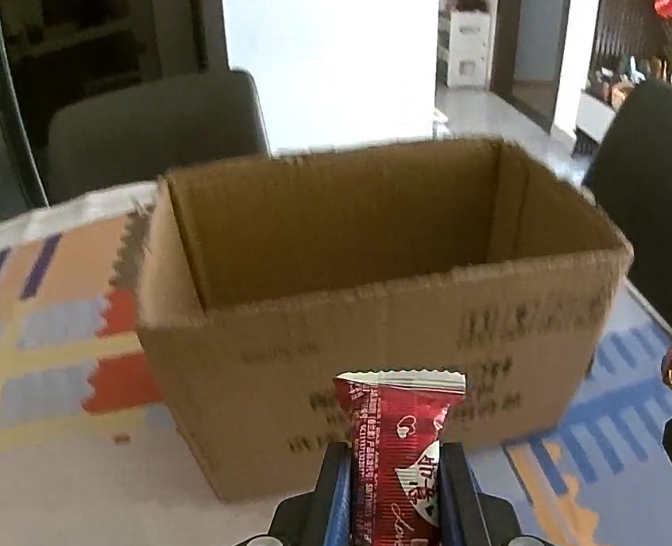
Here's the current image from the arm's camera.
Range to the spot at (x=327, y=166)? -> About 30.8 cm.
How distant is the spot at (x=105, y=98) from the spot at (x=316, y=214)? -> Straight line: 59.3 cm.
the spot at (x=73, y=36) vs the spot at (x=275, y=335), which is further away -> Probably the spot at (x=73, y=36).
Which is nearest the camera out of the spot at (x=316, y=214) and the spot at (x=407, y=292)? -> The spot at (x=407, y=292) is in front.
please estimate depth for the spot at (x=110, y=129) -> It's about 71.5 cm away.
